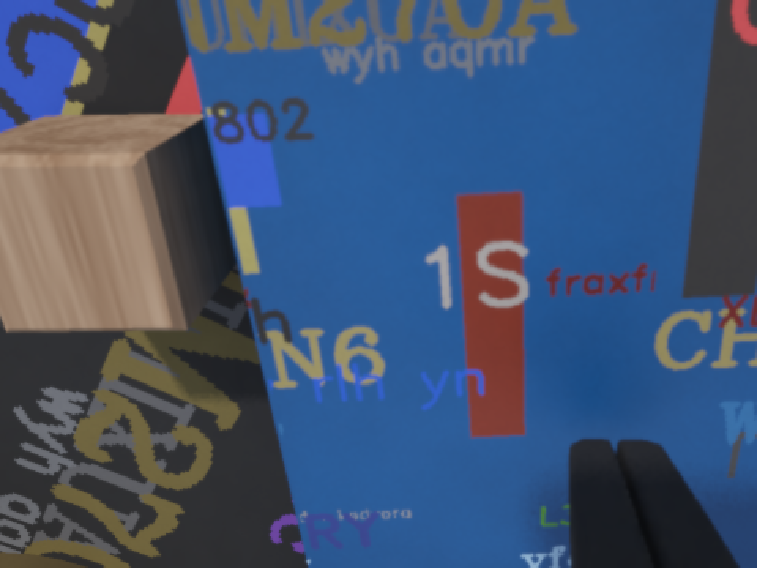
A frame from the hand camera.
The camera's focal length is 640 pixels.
Moving straight along its axis, the tool tip reaches the level of the spot at pixel x=743, y=469 after 6 millimeters.
To point right at the block, I need to shift 76 millimeters to the left and 39 millimeters up.
Measured along the approach axis, the fingertips are short of the spot at pixel x=74, y=548 by 31 millimeters.
From where the picture was taken, the book is about 96 millimeters away.
Along its own axes, the gripper should go toward the book by 5 millimeters to the left and 32 millimeters up.
The left/right gap between the gripper fingers and the spot at pixel x=109, y=133 measures 79 millimeters to the left.
